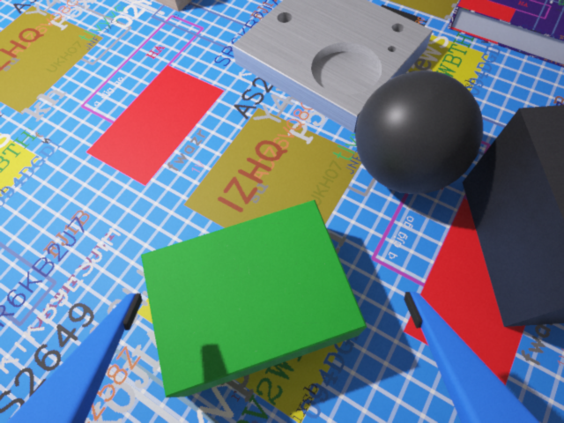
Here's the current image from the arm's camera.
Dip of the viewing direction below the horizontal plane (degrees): 65
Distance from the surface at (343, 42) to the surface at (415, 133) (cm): 12.0
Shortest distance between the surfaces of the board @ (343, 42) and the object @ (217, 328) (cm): 7.1
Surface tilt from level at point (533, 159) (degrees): 90
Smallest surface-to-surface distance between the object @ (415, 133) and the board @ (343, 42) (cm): 0.9
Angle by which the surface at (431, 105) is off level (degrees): 11
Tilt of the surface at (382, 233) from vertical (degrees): 90
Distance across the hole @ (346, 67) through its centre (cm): 4.7
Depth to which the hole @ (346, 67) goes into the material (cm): 0.8
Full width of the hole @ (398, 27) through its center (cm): 0.9
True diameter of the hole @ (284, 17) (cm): 1.1
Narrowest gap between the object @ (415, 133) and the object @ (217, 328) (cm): 3.6
